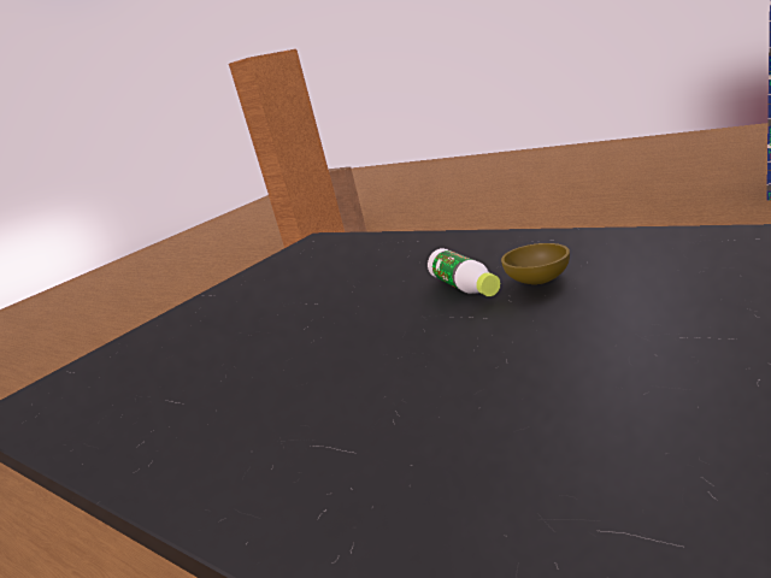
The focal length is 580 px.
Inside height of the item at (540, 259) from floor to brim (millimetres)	33mm
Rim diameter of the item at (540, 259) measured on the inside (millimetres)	86mm
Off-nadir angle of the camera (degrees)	69°
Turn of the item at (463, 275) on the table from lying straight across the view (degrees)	66°
